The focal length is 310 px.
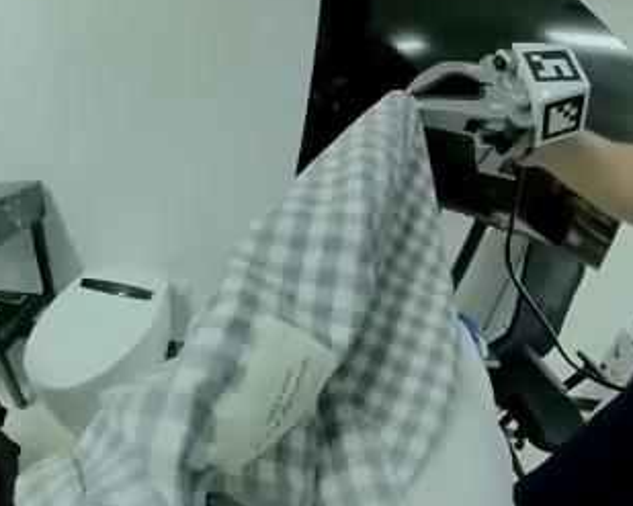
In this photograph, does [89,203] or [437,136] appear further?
[89,203]

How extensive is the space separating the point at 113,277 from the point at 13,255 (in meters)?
0.555

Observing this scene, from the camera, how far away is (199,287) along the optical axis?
1.239m

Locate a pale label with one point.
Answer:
[269, 386]

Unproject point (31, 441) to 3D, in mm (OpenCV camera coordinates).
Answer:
(-998, 647, 645)

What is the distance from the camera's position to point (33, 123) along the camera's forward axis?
84.7cm

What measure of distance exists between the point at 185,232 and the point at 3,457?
0.981 metres

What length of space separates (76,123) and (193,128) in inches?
16.74

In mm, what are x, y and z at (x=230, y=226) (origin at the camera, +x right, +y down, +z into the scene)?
(-314, -109, 1176)

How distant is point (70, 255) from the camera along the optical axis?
104.4cm

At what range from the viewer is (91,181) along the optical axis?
3.214 feet

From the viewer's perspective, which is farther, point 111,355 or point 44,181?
point 44,181

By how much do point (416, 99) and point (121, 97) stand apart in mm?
1005

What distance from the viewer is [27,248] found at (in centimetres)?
94.6

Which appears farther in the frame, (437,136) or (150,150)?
(150,150)

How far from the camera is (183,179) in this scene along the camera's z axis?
3.522ft

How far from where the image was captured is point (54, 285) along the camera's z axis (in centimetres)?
106.2

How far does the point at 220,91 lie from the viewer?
1005 mm
